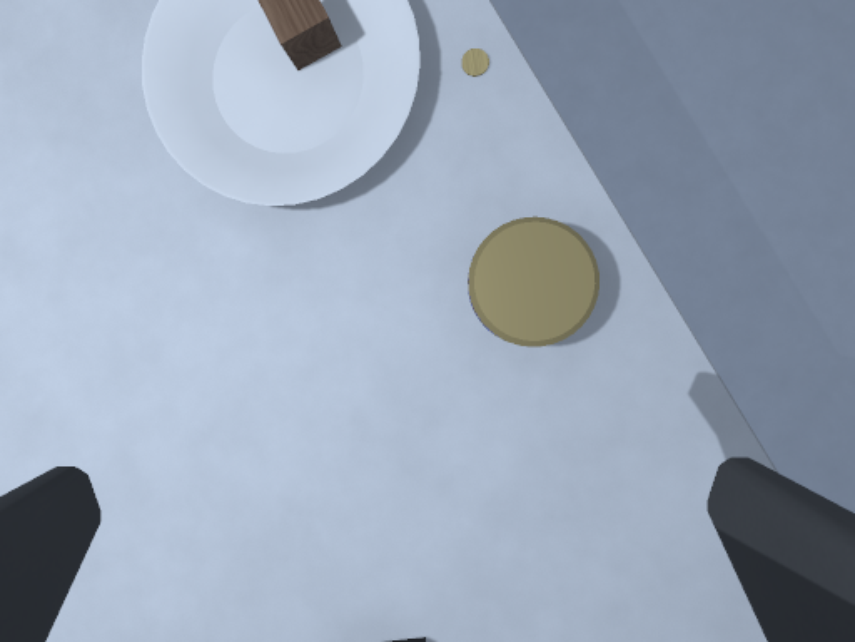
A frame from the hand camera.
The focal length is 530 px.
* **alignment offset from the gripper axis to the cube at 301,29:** left by 0.069 metres, then up by 0.084 metres
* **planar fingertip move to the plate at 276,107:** left by 0.096 metres, then up by 0.035 metres
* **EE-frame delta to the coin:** right by 0.049 metres, then up by 0.064 metres, then forward by 0.351 metres
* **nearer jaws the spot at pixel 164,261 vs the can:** the can
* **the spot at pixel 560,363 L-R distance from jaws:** right by 0.105 metres
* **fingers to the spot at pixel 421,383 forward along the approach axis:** 0.254 metres
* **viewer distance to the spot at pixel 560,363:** 0.374 metres
